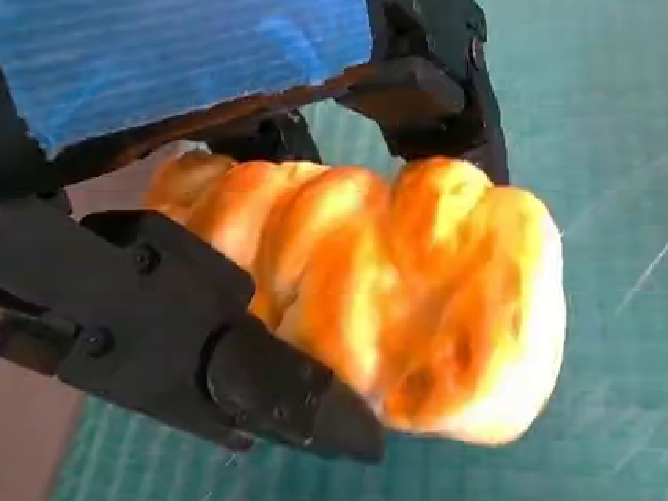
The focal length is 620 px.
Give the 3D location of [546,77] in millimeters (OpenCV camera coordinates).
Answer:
(87, -71, 246)

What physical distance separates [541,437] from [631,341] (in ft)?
0.135

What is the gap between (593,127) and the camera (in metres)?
0.227

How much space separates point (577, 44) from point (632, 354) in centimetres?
14.1

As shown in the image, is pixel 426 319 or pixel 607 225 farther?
pixel 607 225

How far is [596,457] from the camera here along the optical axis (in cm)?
16.5

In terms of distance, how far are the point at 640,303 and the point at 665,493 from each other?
0.057m

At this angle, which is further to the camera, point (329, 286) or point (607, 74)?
point (607, 74)

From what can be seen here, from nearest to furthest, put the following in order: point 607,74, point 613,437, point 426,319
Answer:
point 426,319 → point 613,437 → point 607,74

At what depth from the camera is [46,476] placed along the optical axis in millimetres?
201

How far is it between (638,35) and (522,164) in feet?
0.281

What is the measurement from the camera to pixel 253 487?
0.184 m

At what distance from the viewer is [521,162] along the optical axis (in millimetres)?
226

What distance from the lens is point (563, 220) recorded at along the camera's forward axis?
0.209 m

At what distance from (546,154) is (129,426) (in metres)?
0.173

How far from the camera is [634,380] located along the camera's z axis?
0.570 ft

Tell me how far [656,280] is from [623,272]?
0.034ft

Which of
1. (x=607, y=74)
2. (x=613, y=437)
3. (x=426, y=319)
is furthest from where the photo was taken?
(x=607, y=74)

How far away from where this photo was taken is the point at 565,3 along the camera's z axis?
0.880 ft

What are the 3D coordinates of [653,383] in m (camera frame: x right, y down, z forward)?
(0.093, 0.039, 0.172)

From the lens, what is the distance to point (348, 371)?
104mm

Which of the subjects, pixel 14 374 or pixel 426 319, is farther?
pixel 14 374

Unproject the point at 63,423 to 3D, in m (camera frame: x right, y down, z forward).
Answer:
(-0.088, 0.057, 0.210)
